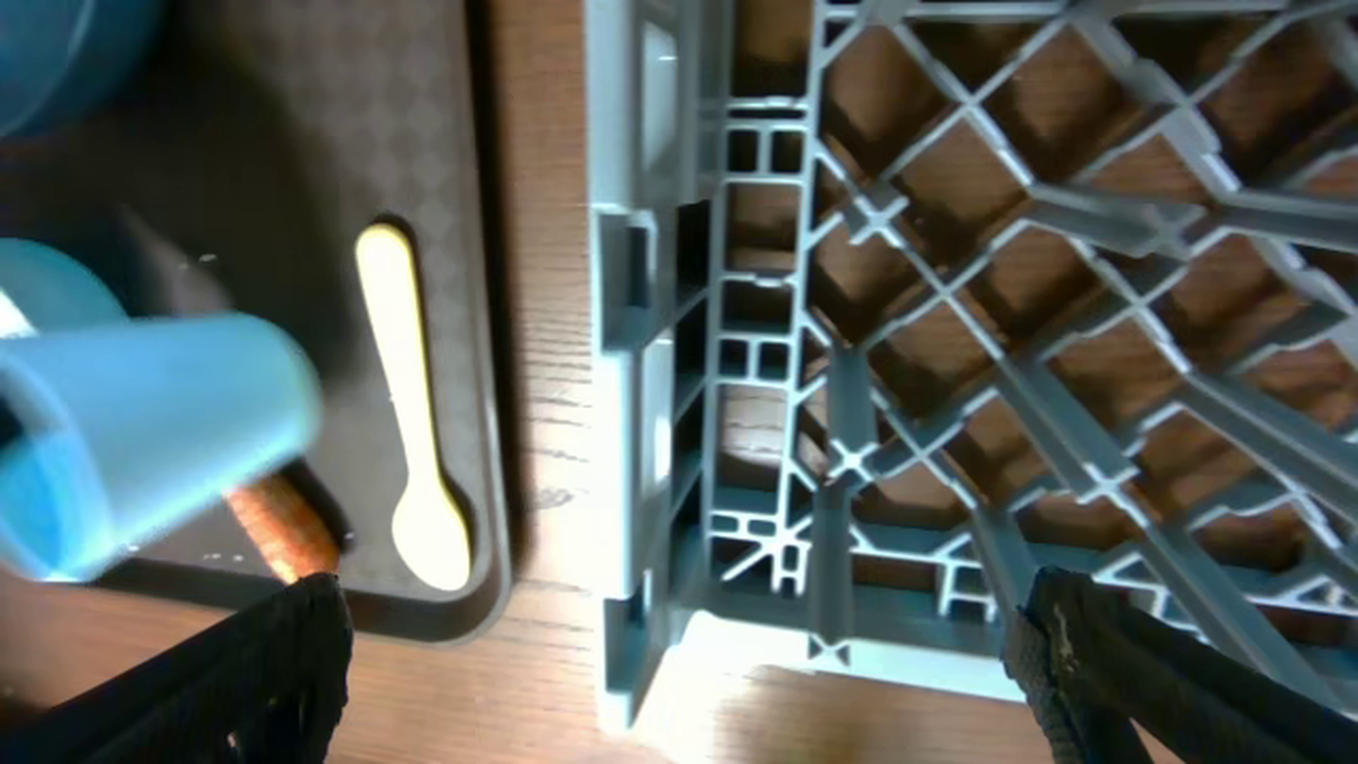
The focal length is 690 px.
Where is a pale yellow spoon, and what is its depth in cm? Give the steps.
Pixel: (393, 363)
Endpoints: (370, 226), (441, 589)
Size in pixels = sqrt((441 - 370)**2 + (589 - 226)**2) = 370 px
Real size ~ 15.5 cm
Depth = focal length * real size / size in pixels = 690 * 15.5 / 370 = 28.9 cm
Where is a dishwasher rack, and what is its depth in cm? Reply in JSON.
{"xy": [660, 425], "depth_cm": 18.2}
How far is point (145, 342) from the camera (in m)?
0.197
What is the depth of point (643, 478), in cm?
17.2
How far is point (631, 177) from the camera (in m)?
0.140
